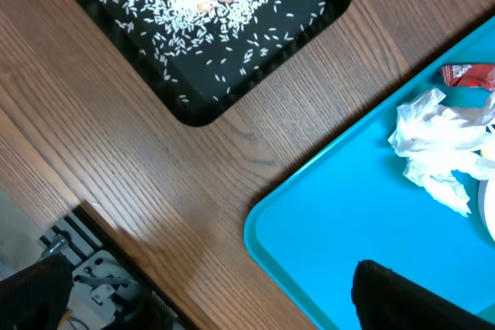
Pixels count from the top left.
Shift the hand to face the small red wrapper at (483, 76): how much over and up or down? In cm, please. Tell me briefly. Roughly 25.8cm to the right and 2.5cm up.
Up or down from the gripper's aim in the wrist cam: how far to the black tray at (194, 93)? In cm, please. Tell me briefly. Offset is 0.5cm up.
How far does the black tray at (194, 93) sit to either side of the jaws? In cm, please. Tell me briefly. Best guess: 1.8cm to the left.
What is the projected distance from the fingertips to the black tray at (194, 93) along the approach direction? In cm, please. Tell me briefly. Close to 23.2cm.
